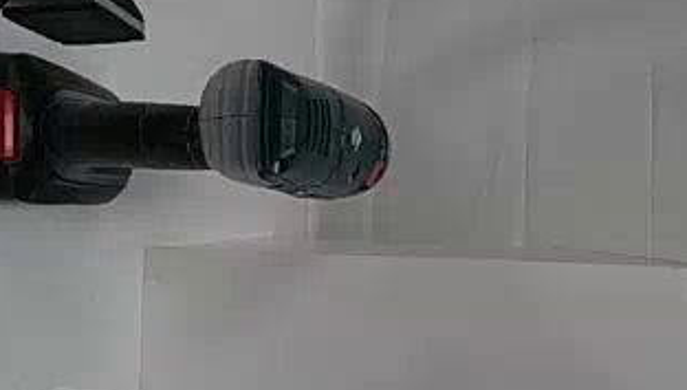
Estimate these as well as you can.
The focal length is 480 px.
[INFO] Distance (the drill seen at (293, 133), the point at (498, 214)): 30.4 inches
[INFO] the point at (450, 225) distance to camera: 34.7 inches
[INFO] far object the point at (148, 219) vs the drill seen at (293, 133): the point at (148, 219)
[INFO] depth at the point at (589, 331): 11.7 inches
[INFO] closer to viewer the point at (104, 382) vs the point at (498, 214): the point at (104, 382)
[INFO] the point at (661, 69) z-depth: 33.8 inches
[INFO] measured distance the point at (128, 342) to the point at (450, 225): 25.7 inches
